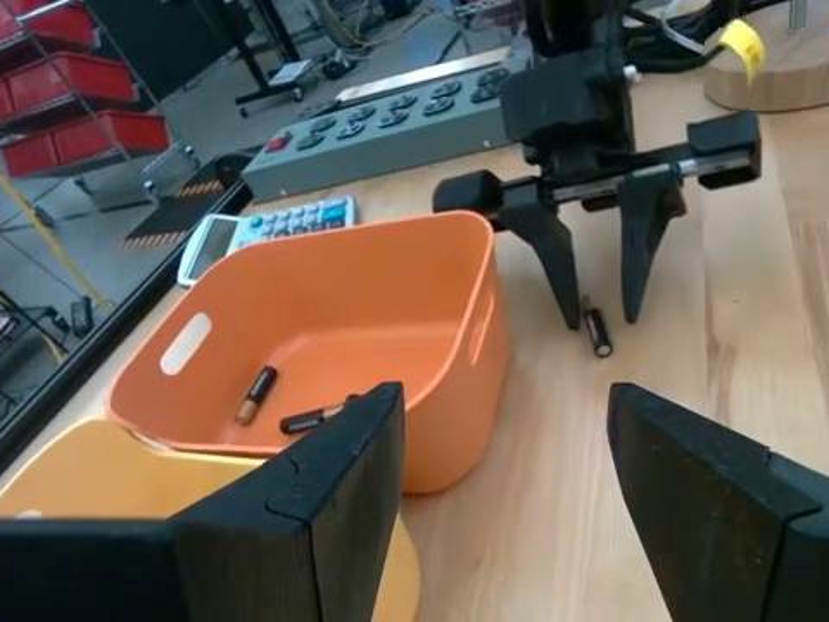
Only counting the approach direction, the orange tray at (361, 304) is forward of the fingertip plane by 11.0 in.
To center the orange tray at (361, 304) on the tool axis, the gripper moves 3.2 in left and 2.8 in down.
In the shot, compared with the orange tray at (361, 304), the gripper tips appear lower.
